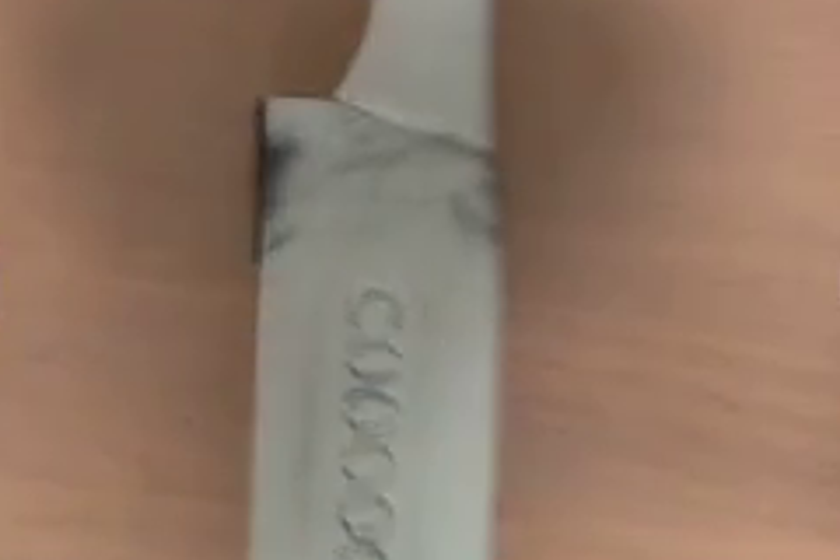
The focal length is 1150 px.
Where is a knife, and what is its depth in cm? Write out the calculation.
Location: (383, 218)
Edges: (260, 266), (498, 272)
Size in the image = √((498 - 260)² + (272 - 266)²) = 238 px
Actual size ≈ 4.4 cm
Distance = focal length × actual size / size in the image = 1150 × 4.4 / 238 = 21.3 cm
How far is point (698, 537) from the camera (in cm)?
22.5
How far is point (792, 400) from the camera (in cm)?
23.0
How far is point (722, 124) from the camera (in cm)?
24.0
